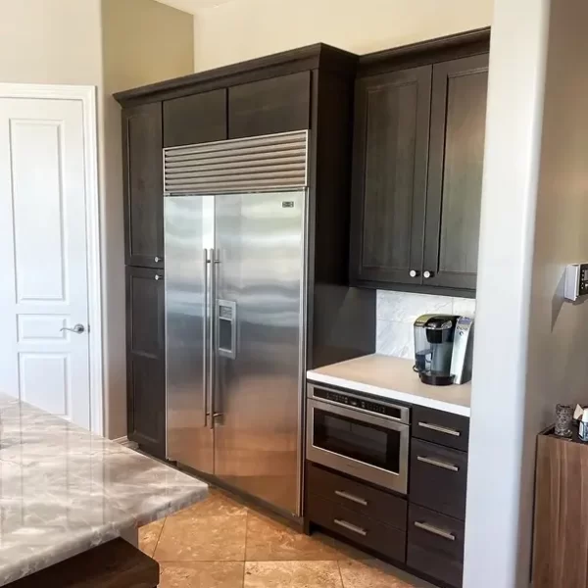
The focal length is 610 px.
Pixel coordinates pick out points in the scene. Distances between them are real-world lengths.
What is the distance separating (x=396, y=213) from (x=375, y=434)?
3.40 ft

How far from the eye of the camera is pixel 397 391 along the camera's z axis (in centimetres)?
266

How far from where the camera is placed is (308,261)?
290cm

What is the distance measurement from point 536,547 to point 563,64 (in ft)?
5.65

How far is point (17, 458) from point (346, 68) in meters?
2.20

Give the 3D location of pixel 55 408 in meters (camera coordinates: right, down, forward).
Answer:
(-1.58, 0.76, 4.03)

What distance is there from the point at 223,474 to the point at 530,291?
82.2 inches

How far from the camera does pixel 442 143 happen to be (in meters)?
2.70

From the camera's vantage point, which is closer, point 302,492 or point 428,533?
point 428,533

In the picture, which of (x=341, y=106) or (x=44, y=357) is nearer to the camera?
(x=341, y=106)

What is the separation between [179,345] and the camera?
3609mm

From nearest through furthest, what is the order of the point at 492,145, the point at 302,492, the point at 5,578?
the point at 5,578 → the point at 492,145 → the point at 302,492

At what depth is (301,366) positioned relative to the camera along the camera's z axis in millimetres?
2977

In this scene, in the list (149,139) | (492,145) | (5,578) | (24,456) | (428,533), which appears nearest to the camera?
(5,578)

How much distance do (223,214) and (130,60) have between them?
1507 millimetres

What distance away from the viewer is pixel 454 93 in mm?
2645

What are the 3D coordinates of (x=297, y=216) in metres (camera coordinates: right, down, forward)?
(0.02, -0.37, 2.91)

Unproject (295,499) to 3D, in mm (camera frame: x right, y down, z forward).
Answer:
(7, 1038, 3082)

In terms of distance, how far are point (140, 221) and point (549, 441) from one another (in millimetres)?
2735

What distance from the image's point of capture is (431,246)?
9.12 feet

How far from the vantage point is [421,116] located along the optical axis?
2.75 metres

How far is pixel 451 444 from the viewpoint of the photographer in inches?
98.3

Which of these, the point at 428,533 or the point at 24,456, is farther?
the point at 428,533
